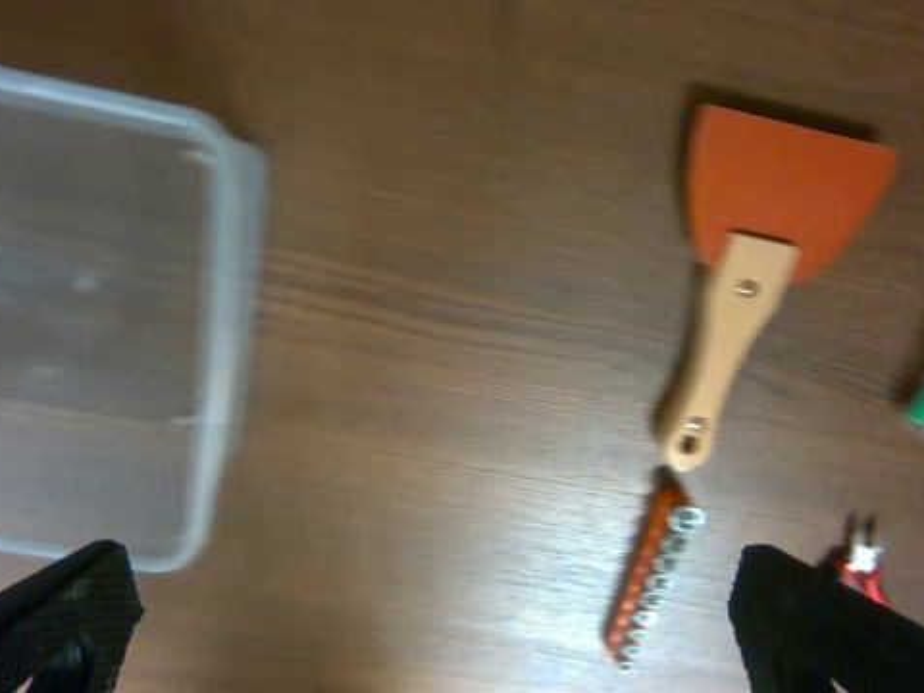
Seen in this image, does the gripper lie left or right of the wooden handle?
left

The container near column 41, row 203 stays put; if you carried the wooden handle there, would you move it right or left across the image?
left

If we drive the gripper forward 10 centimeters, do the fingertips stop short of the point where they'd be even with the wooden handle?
yes

